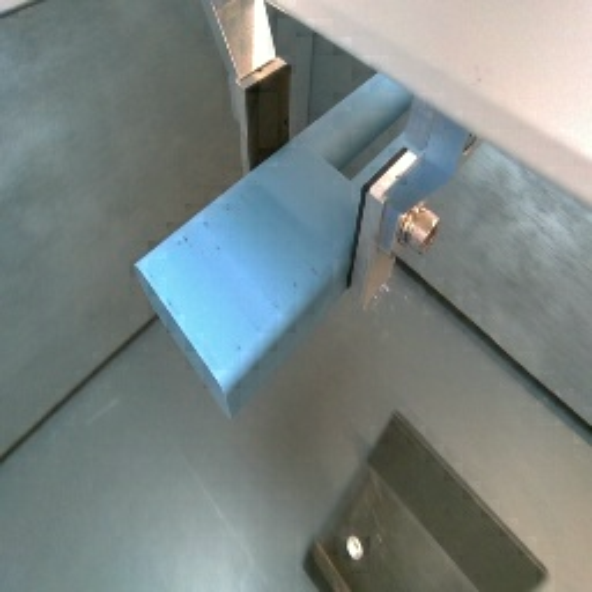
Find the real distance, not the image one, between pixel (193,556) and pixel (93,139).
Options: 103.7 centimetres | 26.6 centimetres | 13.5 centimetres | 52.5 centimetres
26.6 centimetres
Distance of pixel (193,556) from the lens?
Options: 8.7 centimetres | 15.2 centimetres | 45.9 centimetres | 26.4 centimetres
26.4 centimetres
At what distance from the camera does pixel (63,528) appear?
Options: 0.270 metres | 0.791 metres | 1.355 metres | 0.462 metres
0.270 metres
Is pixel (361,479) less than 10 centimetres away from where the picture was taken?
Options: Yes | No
No
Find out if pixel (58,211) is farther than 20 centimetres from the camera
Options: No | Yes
Yes
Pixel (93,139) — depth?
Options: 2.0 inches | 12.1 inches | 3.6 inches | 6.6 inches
12.1 inches
